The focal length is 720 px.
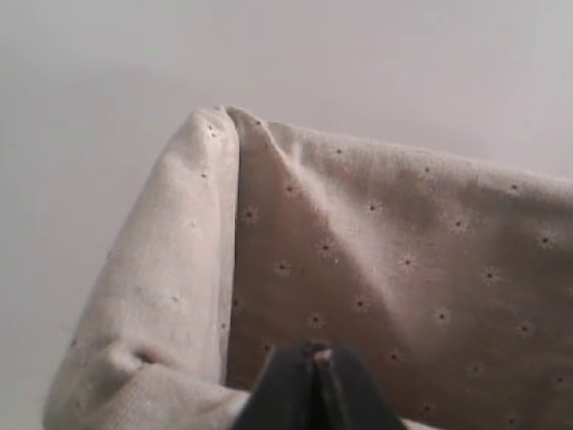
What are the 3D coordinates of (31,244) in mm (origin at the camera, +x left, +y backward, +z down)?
(187, -543, 22)

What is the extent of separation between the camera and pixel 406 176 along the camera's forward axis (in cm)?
32.2

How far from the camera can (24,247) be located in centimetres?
54.4

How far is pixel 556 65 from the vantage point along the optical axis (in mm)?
505

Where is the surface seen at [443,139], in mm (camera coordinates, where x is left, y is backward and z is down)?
(-113, -520, -54)

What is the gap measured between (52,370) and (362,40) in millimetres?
360

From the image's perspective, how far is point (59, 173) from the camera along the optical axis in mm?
517

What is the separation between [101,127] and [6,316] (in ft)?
0.587

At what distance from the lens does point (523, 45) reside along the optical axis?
1.626ft

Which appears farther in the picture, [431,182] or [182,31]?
[182,31]

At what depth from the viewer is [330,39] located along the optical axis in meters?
0.483

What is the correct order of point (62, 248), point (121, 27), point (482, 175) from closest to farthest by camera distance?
point (482, 175)
point (121, 27)
point (62, 248)

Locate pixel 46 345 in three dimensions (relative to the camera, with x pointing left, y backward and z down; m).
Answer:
(0.190, -0.587, 0.103)

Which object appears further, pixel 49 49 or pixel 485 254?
pixel 49 49

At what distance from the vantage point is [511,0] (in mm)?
482

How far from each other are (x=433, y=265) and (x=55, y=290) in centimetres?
34.3

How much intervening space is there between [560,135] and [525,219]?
23.7 cm

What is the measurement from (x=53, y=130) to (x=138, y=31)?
92 millimetres

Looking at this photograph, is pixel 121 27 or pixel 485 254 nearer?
pixel 485 254

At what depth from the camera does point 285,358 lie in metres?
0.109

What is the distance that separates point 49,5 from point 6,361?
0.952ft

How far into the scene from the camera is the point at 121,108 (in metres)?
0.497

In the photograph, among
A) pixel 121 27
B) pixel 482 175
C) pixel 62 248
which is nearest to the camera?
pixel 482 175
